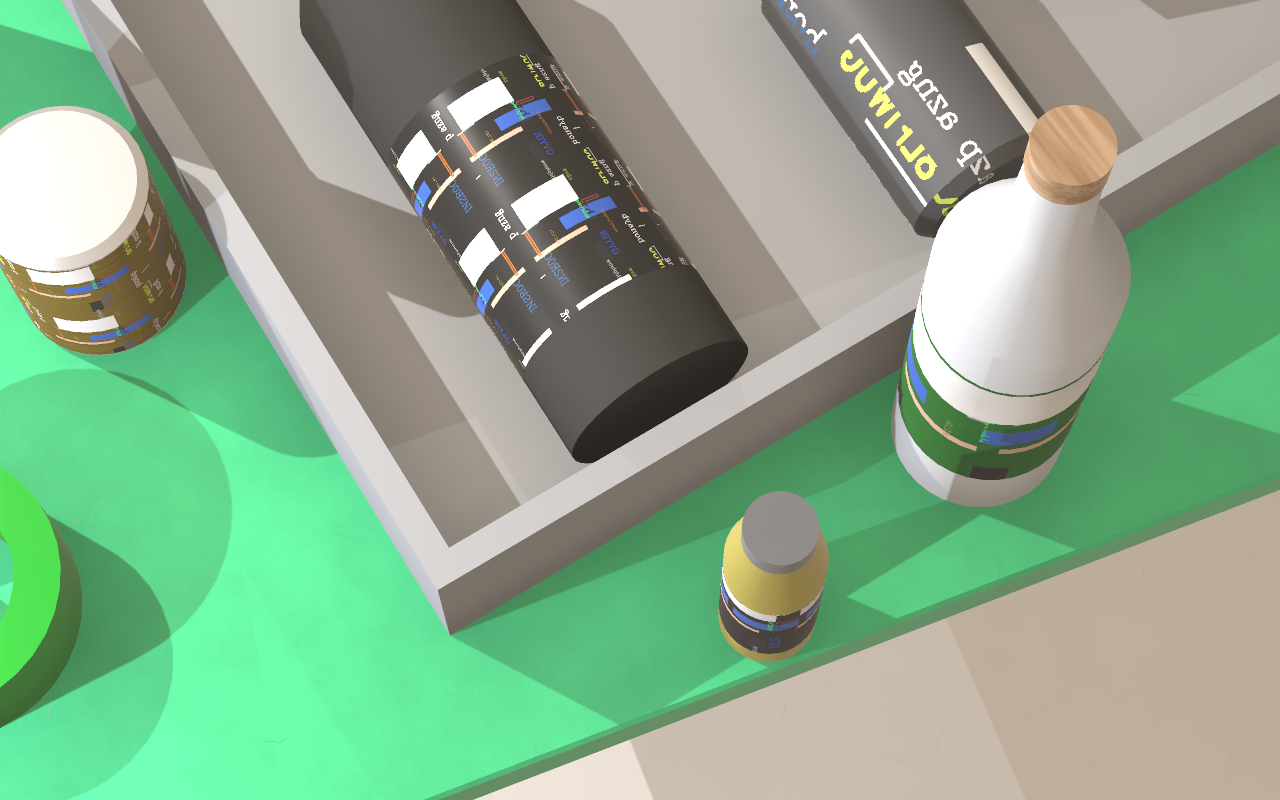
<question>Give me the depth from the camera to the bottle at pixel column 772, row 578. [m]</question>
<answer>Maybe 1.12 m.</answer>
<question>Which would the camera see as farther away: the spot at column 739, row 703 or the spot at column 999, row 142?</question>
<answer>The spot at column 739, row 703.</answer>
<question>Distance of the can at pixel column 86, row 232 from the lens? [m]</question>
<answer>1.17 m from the camera.</answer>
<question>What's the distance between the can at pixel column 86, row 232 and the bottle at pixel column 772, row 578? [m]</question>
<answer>0.31 m</answer>
